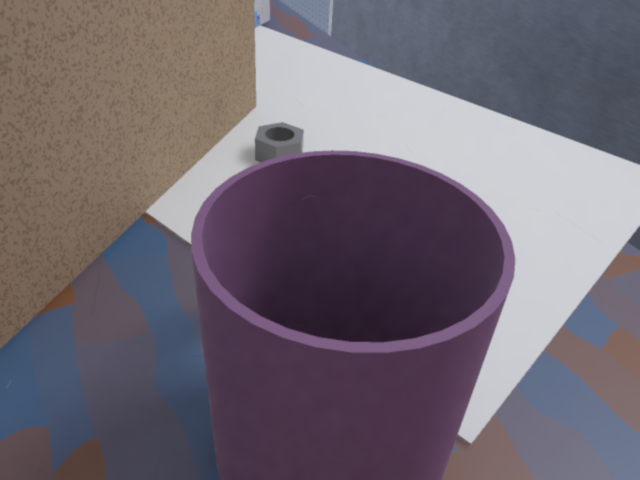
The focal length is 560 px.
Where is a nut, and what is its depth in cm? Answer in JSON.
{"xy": [278, 148], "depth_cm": 37.5}
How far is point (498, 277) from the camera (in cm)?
15.7
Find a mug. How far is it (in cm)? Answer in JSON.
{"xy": [348, 283], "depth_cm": 23.0}
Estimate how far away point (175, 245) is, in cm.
31.8
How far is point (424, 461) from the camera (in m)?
0.17
